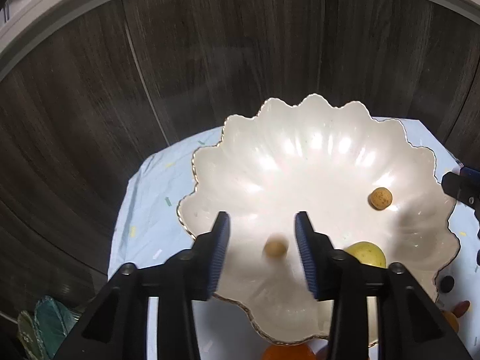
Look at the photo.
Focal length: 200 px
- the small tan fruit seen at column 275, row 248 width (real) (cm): 2.3
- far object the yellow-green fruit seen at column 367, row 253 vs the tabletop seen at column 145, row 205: tabletop
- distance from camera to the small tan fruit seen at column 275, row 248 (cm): 17.7
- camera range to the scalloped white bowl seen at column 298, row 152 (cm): 26.8
